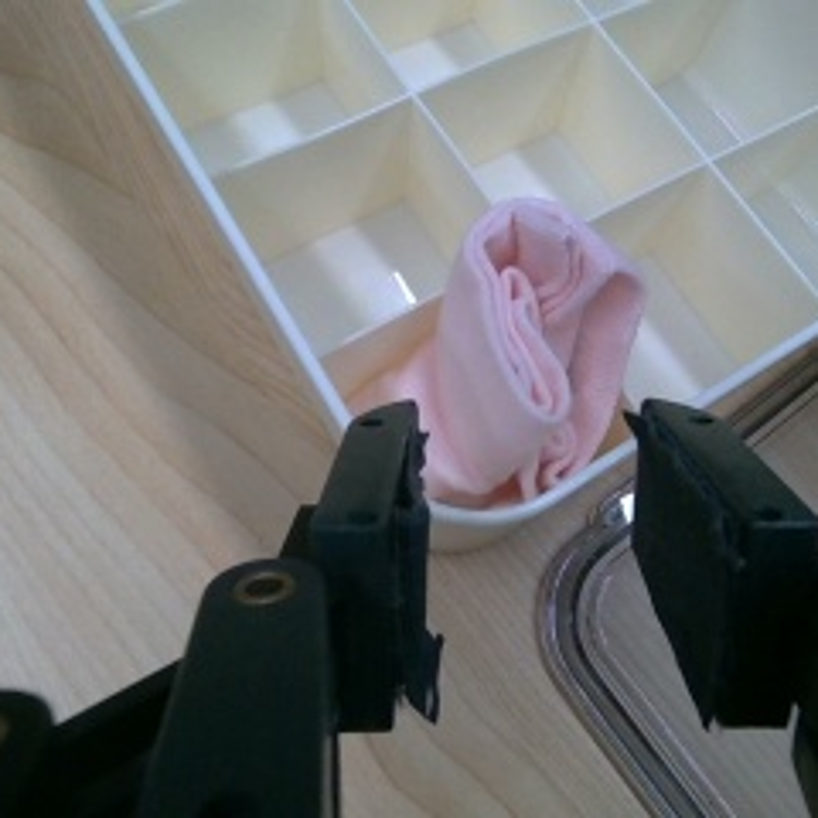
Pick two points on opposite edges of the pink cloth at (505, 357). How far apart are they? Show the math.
Actual size ≈ 4.8 cm
Edge pixels: (441, 312), (605, 429)
Apparent size = sqrt((605 - 441)^2 + (429 - 312)^2) = 201 px
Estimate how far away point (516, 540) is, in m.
0.216
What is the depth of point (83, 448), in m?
0.211
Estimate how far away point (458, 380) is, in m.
0.175
